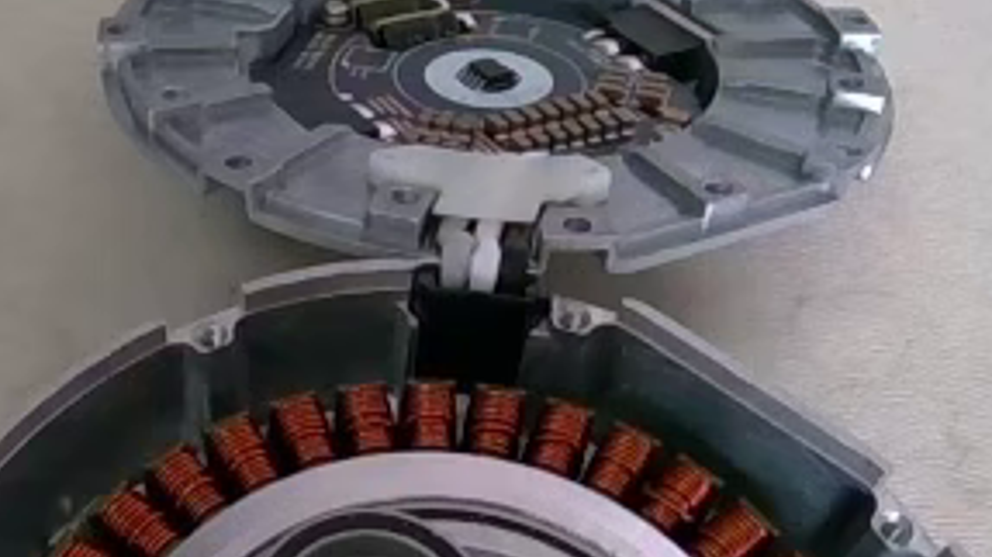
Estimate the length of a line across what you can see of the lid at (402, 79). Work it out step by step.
Real span ≈ 8.5 cm
Endpoints: (103, 44), (886, 136)
Span in the image = √((886 - 103)² + (136 - 44)²) = 788 px
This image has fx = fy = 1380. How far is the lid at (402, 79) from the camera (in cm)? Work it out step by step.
Depth = focal length · real span / span in the image = 1380 · 8.5 / 788 = 14.9 cm
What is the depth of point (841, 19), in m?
0.162
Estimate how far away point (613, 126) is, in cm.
15.2
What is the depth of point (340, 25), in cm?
17.4
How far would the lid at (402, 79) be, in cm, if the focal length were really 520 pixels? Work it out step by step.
Depth = focal length · real span / span in the image = 520 · 8.5 / 788 = 5.6 cm
